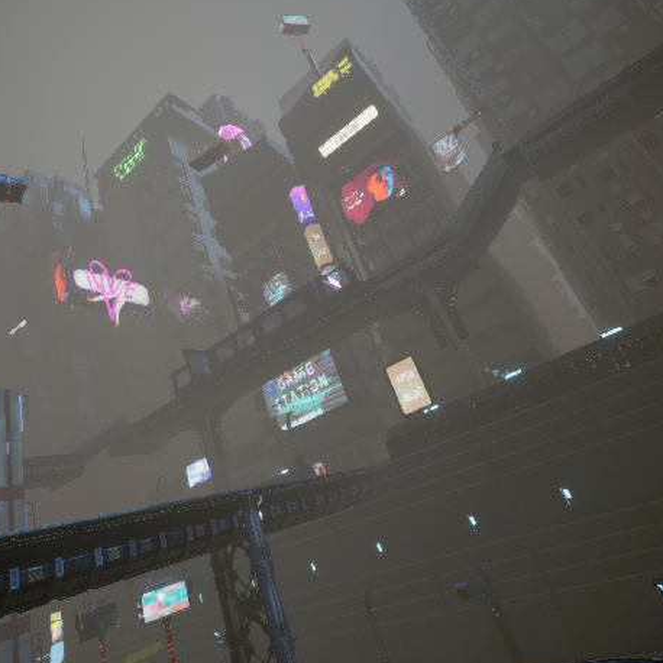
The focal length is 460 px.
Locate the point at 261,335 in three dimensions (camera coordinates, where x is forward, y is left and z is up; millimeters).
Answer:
(40547, 6379, -219)

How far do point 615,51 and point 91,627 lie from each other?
5601 centimetres

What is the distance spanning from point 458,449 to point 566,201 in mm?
21994

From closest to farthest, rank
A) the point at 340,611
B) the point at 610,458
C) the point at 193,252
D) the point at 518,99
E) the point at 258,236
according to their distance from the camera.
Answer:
the point at 610,458 → the point at 340,611 → the point at 518,99 → the point at 258,236 → the point at 193,252

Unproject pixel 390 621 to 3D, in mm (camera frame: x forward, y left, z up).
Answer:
(31220, -3492, -18329)

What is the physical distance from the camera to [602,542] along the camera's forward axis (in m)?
26.0

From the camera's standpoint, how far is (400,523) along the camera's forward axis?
104 ft

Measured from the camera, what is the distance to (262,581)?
20.8 metres

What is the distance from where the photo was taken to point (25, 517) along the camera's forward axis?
3453cm

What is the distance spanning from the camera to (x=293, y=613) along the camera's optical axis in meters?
34.6

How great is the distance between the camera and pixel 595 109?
29424 millimetres

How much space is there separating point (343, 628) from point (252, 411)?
98.3ft

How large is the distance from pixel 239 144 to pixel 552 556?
193 ft

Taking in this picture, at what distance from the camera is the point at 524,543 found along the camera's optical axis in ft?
91.1

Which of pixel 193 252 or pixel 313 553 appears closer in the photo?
pixel 313 553

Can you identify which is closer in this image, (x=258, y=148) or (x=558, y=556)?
(x=558, y=556)

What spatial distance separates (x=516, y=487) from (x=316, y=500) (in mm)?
11538

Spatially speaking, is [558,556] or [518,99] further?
[518,99]

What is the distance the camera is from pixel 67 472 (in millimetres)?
39999

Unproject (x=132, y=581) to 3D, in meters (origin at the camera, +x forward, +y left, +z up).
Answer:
(40.51, 17.69, -21.86)

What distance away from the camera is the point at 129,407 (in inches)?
3013

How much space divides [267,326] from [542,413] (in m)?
34.0

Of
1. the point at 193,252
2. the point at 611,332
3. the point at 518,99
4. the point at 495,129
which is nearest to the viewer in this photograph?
the point at 611,332
